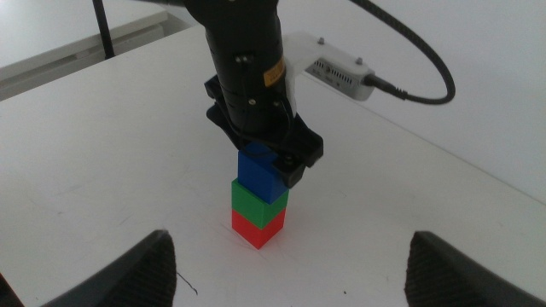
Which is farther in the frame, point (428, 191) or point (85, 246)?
point (428, 191)

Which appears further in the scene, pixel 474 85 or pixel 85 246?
pixel 474 85

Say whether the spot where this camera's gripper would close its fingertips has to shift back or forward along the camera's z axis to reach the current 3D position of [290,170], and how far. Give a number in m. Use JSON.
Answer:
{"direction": "forward", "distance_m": 0.242}

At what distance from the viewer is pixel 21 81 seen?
2.515ft

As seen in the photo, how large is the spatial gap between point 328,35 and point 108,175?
452 mm

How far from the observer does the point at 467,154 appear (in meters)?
0.648

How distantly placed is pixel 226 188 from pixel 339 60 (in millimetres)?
290

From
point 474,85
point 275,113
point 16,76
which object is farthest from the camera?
point 16,76

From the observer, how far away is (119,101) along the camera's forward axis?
2.257 feet

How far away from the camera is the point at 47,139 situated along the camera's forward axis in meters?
0.607

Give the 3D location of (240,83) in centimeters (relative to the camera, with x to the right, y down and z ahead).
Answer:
(-2.0, -5.3, 28.2)

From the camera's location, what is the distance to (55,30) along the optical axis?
2.733ft

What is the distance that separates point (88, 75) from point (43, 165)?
0.767 ft

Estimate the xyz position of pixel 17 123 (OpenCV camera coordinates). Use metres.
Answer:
(-0.406, -0.052, 0.629)

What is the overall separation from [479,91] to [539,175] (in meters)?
0.157

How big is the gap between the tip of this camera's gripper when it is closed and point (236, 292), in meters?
0.364

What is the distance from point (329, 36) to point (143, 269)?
2.242 feet

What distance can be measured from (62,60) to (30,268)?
51.0 centimetres

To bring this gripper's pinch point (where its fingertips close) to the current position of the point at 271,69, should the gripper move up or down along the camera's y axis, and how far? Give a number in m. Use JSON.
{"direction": "up", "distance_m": 0.093}

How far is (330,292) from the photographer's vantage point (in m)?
0.466

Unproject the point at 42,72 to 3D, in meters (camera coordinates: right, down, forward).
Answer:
(-0.460, -0.170, 0.790)

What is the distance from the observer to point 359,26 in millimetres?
664

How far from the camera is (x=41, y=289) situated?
441 mm

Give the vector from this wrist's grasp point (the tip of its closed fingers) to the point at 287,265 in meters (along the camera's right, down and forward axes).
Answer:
(0.018, 0.107, 0.368)

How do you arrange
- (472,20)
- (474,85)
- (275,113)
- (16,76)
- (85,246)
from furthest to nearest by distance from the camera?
1. (16,76)
2. (474,85)
3. (472,20)
4. (85,246)
5. (275,113)

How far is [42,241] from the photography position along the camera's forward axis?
1.586 ft

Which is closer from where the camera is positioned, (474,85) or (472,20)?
(472,20)
